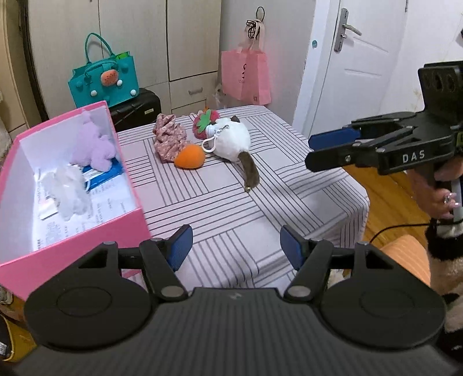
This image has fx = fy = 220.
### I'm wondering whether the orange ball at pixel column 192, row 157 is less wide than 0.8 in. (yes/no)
no

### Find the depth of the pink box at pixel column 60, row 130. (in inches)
around 11.6 in

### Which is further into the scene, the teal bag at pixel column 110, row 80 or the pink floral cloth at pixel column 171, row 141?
the teal bag

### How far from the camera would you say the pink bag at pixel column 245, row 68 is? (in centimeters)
around 97.6 cm

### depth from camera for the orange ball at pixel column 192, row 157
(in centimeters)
around 35.6 cm

